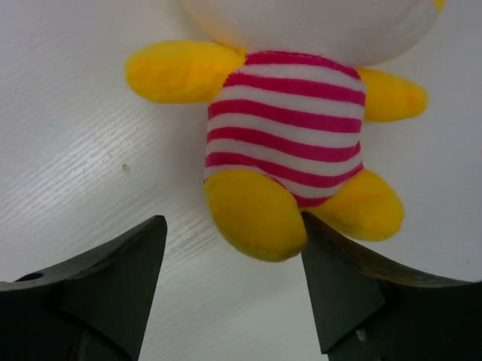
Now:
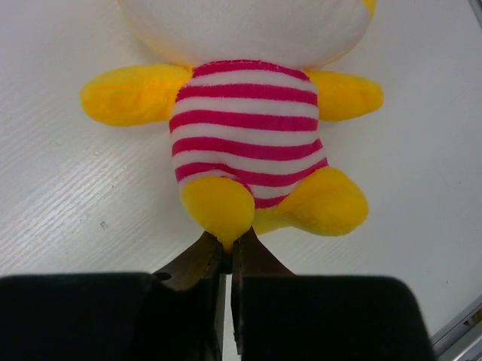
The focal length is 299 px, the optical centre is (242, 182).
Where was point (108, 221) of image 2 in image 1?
[129, 164]
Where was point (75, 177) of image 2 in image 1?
[100, 115]
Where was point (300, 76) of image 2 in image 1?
moved
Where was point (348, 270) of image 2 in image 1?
hidden
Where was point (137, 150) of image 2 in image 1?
hidden
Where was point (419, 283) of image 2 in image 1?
[438, 260]
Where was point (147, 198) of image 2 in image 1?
[171, 144]
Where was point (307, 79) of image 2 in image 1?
moved
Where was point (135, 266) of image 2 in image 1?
[153, 213]
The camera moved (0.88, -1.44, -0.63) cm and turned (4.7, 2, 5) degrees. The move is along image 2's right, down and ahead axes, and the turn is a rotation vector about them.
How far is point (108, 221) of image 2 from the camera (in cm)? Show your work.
Match in image 1: (129, 164)
Lens distortion: small
Corrected for the turn = (129, 164) rotated by (-4.7, -2, -5) degrees = (117, 199)
Shift in y = 199 − 221 = -22 px
Pixels from centre = 199 − 182 = 17 px
Depth = (focal length × move down − pixels from centre × move ahead) ÷ shift = (299 × (-1.44) − 17 × (-0.63)) ÷ (-22) = (-430.56 − (-10.71)) ÷ (-22) = -419.85 ÷ (-22) = 19.1 cm
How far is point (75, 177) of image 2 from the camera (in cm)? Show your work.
Match in image 1: (100, 115)
Lens distortion: small
Corrected for the turn = (100, 115) rotated by (-4.7, -2, -5) degrees = (85, 152)
Shift in y = 152 − 177 = -25 px
Pixels from centre = 152 − 182 = -30 px
Depth = (focal length × move down − pixels from centre × move ahead) ÷ shift = (299 × (-1.44) − (-30) × (-0.63)) ÷ (-25) = (-430.56 − 18.9) ÷ (-25) = -449.46 ÷ (-25) = 18.0 cm
